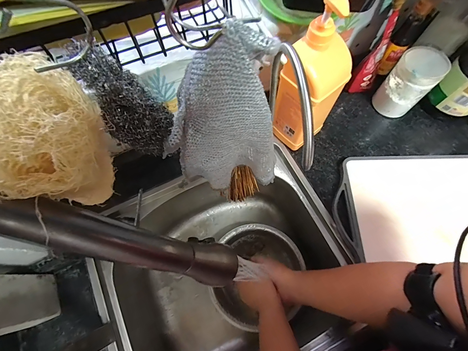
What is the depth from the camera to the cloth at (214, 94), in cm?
19.1
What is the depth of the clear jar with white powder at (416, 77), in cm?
51.2
